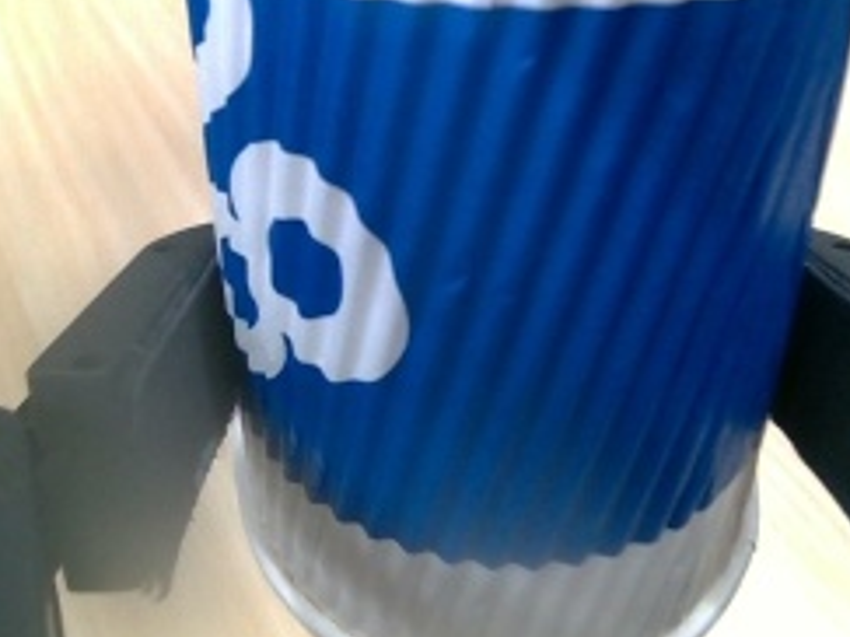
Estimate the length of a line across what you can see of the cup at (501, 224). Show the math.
Physical span ≈ 5.4 cm
Edges: (215, 224), (809, 224)
Apparent span = 809 − 215 = 594 px
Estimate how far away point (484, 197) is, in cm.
5.6
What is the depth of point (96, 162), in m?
0.350
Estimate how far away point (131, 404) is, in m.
0.064
